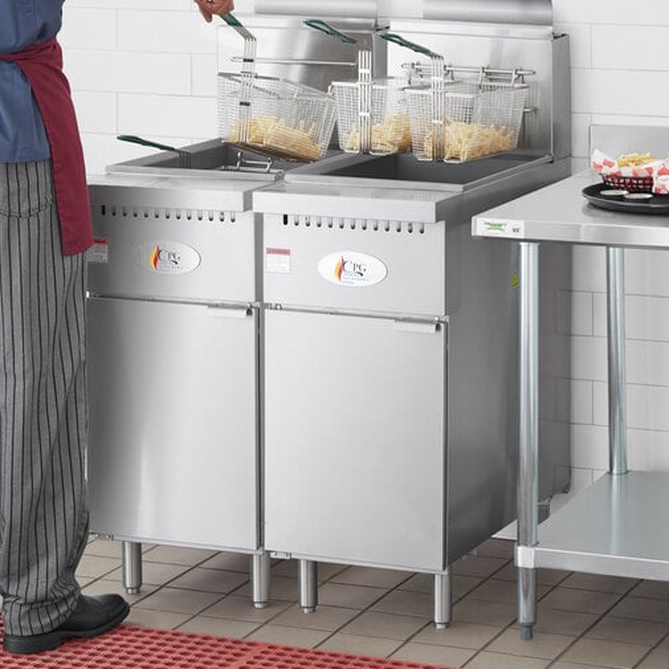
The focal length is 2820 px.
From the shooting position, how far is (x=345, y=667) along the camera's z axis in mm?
5937

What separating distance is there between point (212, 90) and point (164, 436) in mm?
1350

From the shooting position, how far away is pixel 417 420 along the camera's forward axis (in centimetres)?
613

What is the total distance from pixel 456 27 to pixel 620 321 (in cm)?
84

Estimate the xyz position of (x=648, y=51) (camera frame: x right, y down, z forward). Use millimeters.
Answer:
(753, -680, 6755)

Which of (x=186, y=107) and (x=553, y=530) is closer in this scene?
(x=553, y=530)

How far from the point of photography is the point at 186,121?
24.7 feet

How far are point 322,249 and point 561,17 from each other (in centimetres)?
109

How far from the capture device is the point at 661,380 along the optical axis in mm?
6960

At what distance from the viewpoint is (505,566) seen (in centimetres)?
699

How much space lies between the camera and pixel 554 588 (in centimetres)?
673

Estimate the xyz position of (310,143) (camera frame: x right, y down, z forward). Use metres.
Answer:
(-0.06, -0.46, 6.81)

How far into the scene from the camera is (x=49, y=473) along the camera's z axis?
614 cm

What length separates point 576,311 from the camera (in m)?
7.08

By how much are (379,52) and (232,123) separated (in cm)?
55

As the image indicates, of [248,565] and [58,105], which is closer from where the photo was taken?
[58,105]

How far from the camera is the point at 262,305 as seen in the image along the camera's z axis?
20.6 ft

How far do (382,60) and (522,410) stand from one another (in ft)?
4.74

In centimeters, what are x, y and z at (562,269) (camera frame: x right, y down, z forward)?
(57, -16, 701)

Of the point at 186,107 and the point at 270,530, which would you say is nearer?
the point at 270,530

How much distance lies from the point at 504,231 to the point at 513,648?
97 cm
